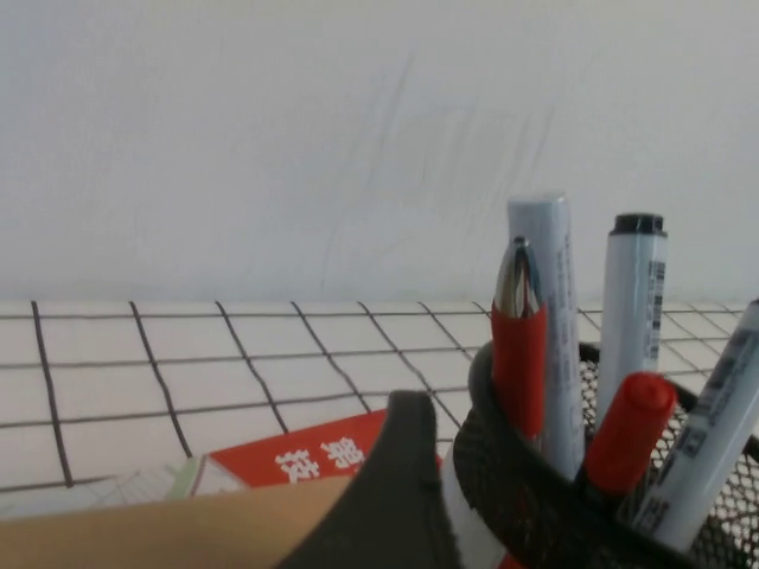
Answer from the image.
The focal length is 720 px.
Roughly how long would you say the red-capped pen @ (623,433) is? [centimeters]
2.7 centimeters.
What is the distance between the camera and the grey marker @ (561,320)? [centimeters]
18.5 centimeters.
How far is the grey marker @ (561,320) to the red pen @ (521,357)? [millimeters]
30 millimeters.
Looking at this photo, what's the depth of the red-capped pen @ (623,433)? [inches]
5.8 inches.
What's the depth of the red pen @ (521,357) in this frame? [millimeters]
160 millimeters.
